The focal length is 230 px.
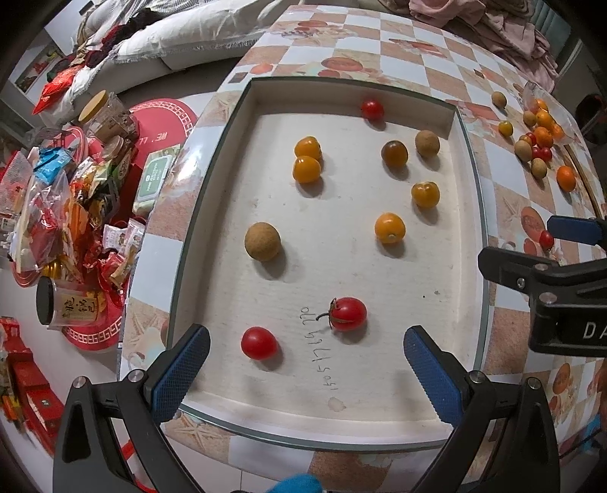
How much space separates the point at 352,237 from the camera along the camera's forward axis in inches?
6.63

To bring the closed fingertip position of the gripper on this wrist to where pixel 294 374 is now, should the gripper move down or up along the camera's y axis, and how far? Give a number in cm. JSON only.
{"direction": "down", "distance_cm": 4.6}

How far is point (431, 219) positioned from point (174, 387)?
199mm

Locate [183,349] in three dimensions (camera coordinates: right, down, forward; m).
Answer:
(-0.050, 0.037, 0.080)

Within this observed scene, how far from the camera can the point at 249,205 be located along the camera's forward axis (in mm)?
180

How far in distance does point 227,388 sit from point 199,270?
9.2 centimetres

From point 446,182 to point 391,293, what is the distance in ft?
0.383

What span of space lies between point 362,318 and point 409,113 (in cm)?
20.4

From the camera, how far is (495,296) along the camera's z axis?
0.510 feet

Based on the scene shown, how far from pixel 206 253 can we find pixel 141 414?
0.141m

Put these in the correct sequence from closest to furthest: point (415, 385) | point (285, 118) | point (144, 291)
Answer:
point (415, 385) → point (144, 291) → point (285, 118)

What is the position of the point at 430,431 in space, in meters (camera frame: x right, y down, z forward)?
(0.094, 0.131, 0.123)

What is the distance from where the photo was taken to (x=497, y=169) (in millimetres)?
179

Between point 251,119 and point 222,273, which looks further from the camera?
point 251,119

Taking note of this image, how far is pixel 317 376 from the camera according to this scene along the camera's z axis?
14.9cm

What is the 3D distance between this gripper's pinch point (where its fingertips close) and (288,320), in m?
0.031

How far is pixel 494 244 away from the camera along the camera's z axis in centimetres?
16.4

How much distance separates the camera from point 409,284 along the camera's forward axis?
15.9cm

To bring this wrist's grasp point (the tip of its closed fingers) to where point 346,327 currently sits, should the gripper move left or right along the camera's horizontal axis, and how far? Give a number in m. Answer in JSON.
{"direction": "right", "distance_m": 0.025}

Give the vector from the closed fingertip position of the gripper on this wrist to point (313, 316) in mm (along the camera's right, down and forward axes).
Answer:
(5, 5, 28)

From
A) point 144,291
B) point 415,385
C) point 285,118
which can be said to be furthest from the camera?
point 285,118

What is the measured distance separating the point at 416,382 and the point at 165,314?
0.683ft

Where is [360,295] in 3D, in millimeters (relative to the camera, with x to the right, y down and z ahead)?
(38, 26, 159)

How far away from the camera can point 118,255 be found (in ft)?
1.123

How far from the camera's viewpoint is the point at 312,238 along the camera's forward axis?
0.170 m

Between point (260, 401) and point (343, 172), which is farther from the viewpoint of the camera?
point (343, 172)
